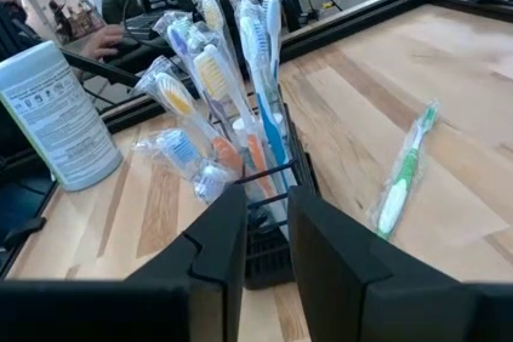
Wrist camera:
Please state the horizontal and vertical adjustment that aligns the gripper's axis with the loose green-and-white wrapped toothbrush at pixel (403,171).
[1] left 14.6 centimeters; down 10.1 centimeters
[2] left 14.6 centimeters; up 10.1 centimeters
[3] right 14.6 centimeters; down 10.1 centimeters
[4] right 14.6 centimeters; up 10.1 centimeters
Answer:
3
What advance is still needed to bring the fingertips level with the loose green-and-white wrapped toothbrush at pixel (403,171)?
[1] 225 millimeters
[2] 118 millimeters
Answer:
1
